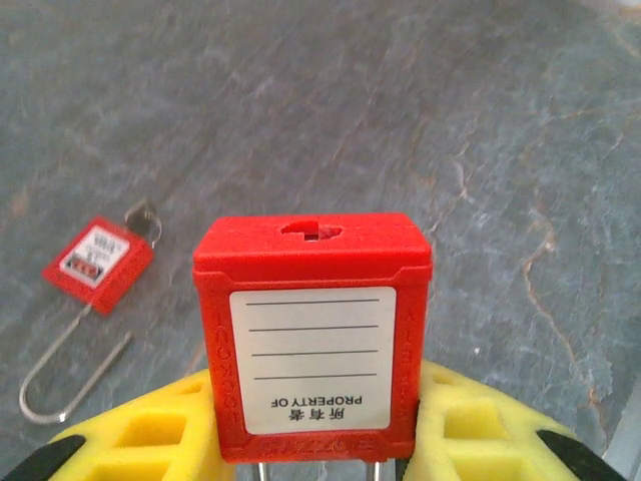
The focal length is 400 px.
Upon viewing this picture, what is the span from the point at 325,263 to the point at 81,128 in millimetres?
317

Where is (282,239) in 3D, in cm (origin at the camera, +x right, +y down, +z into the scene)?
(-0.6, 0.0, 6.8)

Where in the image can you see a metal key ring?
[146, 219]

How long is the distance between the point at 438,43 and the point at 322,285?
1.309 feet

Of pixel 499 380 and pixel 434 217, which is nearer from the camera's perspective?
pixel 499 380

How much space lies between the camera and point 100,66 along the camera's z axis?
34.7cm

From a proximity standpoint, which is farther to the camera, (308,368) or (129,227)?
(129,227)

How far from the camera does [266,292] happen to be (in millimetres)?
65

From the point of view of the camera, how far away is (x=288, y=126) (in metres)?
0.315

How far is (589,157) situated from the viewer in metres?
0.310

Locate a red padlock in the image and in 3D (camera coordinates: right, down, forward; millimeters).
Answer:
[311, 331], at (-1, 15, 67)

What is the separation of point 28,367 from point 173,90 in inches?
9.22

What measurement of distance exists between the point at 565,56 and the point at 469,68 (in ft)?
0.346

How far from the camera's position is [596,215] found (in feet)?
0.914

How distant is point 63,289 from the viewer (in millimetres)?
214

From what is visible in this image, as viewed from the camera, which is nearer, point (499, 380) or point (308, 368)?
point (308, 368)

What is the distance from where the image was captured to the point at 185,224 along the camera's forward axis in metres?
0.261

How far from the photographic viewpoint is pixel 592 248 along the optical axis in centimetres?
26.4

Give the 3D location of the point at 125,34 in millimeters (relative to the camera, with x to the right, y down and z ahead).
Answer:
(-182, -199, 375)
